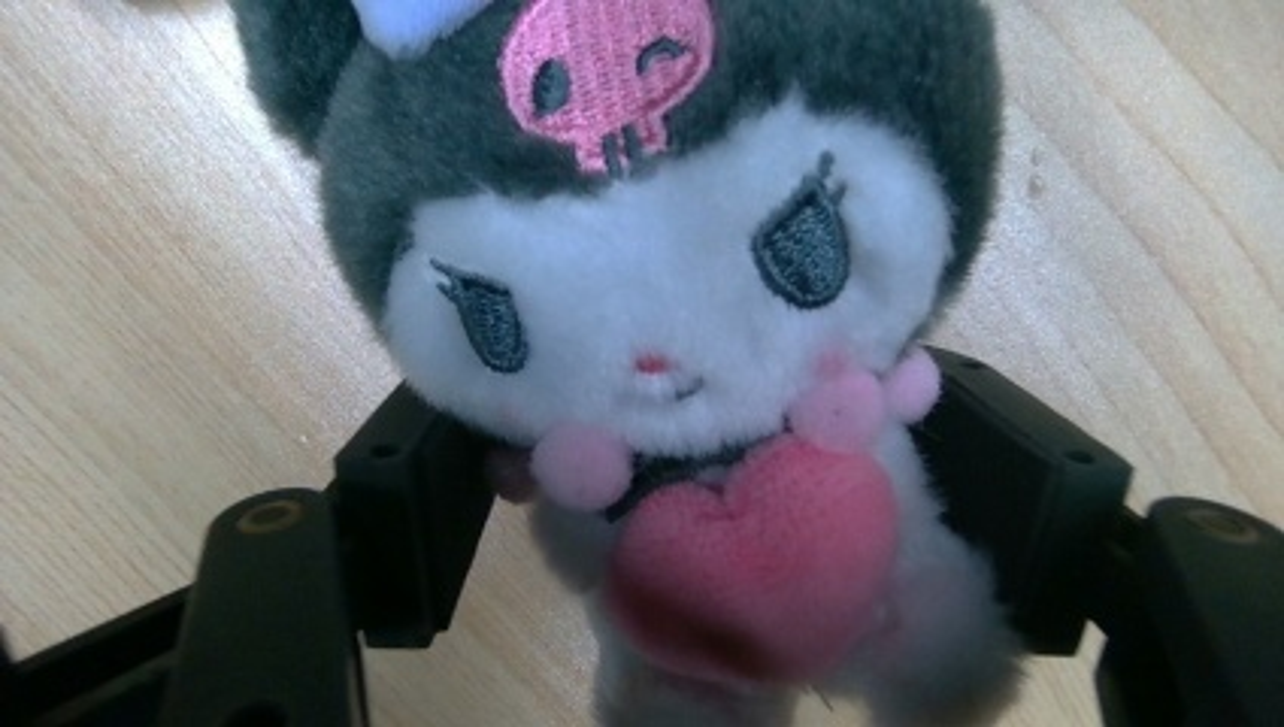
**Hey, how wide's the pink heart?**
24 millimetres.

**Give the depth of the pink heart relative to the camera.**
57 millimetres.

